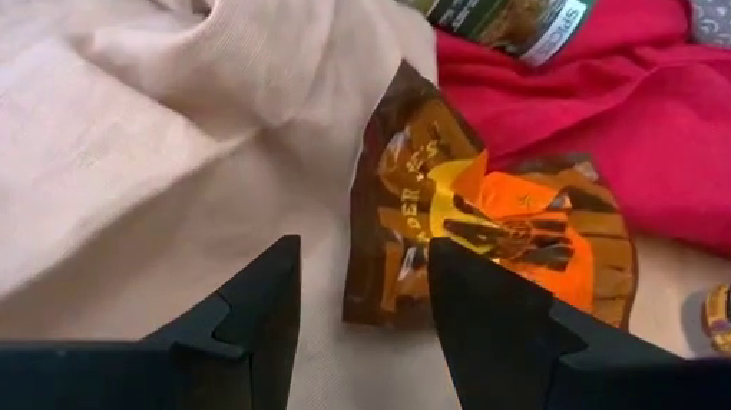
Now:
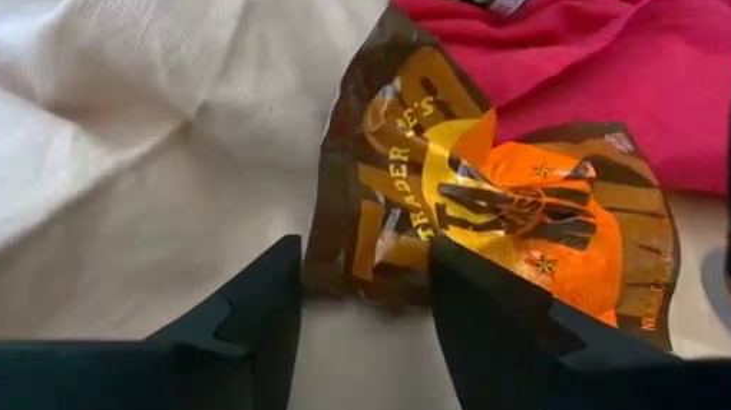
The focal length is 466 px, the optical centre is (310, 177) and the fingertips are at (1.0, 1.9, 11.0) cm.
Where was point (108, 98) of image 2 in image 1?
[211, 101]
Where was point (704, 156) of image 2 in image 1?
[693, 209]
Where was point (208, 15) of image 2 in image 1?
[301, 48]
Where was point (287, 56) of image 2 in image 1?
[354, 87]
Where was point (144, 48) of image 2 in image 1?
[252, 70]
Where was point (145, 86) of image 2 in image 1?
[244, 98]
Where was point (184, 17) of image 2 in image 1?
[284, 49]
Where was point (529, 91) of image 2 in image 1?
[545, 137]
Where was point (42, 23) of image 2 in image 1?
[174, 41]
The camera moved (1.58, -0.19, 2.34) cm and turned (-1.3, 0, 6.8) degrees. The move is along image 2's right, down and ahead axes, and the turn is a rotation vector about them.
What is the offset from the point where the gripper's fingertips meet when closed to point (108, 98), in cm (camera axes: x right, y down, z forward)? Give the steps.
Same point in image 1: (211, 101)
Lens distortion: small
Corrected for the turn = (211, 101) rotated by (1.3, 0, -6.8) degrees = (202, 102)
Parallax in x = 202 - 108 = 94 px
Pixels from centre = 202 - 310 = -108 px
Depth = (focal length * move right - pixels from centre * move ahead) / parallax = (466 * 1.58 - (-108) * 2.34) / 94 = (736.28 - (-252.72)) / 94 = 989 / 94 = 10.5 cm
Right of the camera = (x - centre x) * depth / focal length = (108 - 310) * 10.5 / 466 = -4.6 cm
Down from the camera = (y - centre y) * depth / focal length = (98 - 177) * 10.5 / 466 = -1.8 cm
From the fingertips = (right, down, depth) - fingertips = (-4.6, -1.8, 10.5) - (1.0, 1.9, 11.0) = (-5.6, -3.7, -0.5) cm
If I closed now, would that point be between the fingertips? no
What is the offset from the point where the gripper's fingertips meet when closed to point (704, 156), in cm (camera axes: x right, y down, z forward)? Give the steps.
Same point in image 1: (693, 209)
Lens distortion: small, but the shift is too small to rely on once the turn is undone
Estimated depth: about 16.1 cm
Right of the camera: about 13.8 cm
Down from the camera: about -0.7 cm
From the fingertips = (right, down, depth) - fingertips = (13.8, -0.7, 16.1) - (1.0, 1.9, 11.0) = (12.8, -2.6, 5.1) cm
If I closed now, would that point be between the fingertips? no
